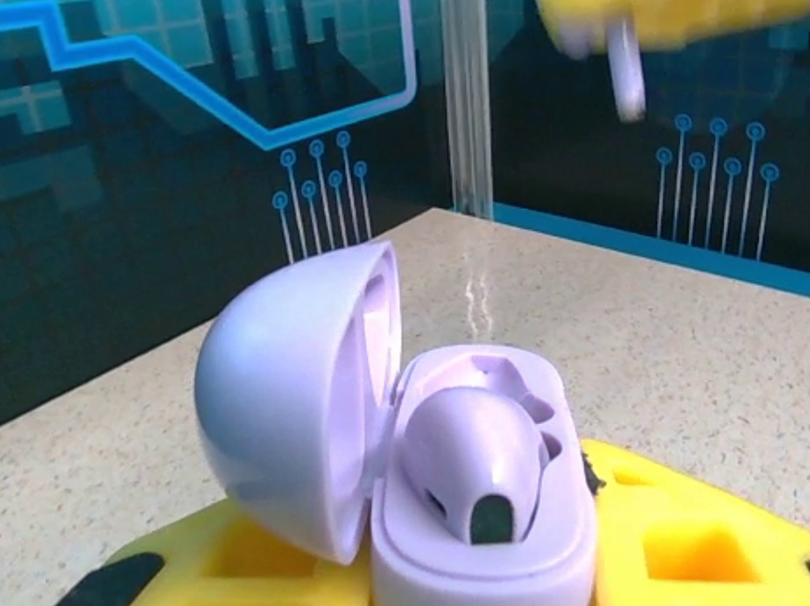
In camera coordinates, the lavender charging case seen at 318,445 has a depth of 5cm.
